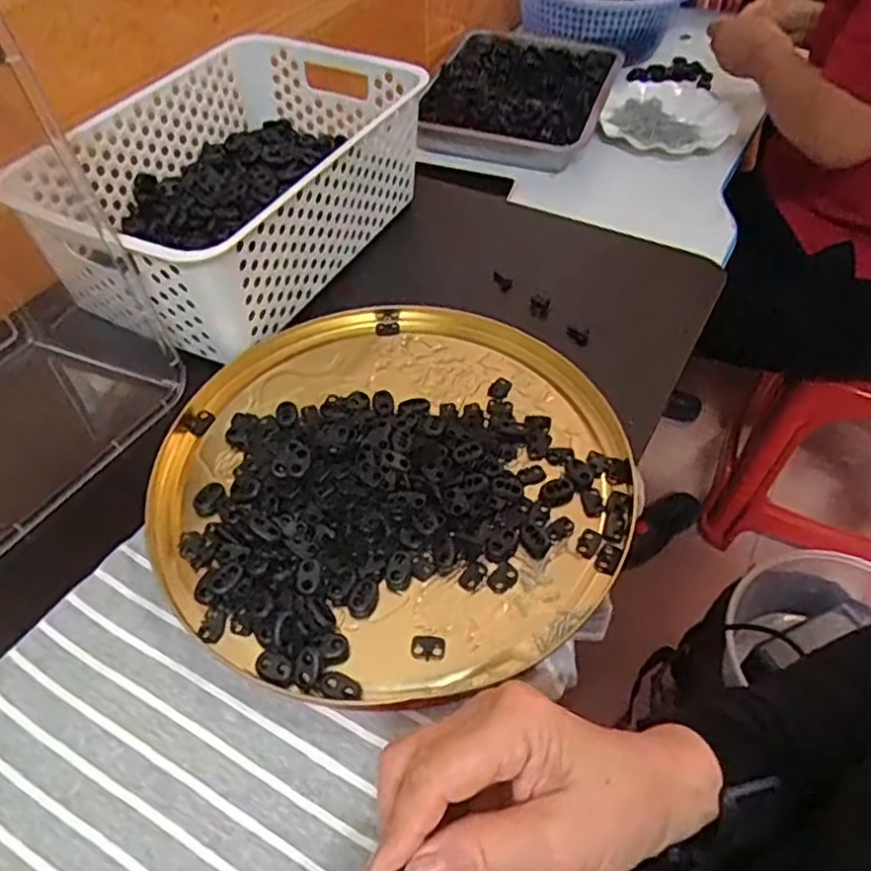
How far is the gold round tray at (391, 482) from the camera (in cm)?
45.0
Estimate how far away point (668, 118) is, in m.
0.955
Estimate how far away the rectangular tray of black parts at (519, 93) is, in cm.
97.7
